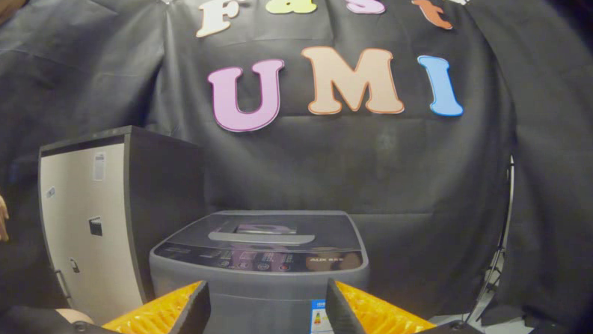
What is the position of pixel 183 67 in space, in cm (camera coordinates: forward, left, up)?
(83.6, 43.7, 47.0)

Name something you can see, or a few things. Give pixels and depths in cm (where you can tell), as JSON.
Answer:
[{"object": "sticker", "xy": [321, 329], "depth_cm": 27.8}, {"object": "washing machine", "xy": [259, 307], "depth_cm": 28.1}, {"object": "tall cabinet", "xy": [93, 223], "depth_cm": 32.8}, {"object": "floor", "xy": [499, 333]}]

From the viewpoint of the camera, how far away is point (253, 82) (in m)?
0.81

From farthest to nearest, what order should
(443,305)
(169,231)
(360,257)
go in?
1. (443,305)
2. (169,231)
3. (360,257)

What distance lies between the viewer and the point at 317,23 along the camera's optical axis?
0.81 meters

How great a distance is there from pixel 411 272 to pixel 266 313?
2.151ft

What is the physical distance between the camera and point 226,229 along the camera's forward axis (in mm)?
477

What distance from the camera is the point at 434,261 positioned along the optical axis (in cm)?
71.6

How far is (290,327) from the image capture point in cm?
27.8

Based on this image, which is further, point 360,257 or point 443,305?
point 443,305

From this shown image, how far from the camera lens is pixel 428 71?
0.77m

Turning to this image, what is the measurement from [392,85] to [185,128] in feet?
2.48

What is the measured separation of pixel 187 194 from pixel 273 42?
2.304ft

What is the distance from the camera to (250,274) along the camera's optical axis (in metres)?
0.29

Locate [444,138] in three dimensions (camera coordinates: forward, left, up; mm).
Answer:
(748, -522, 127)

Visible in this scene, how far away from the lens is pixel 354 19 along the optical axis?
80.5cm

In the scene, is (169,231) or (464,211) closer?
(169,231)

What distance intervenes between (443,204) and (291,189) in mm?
533
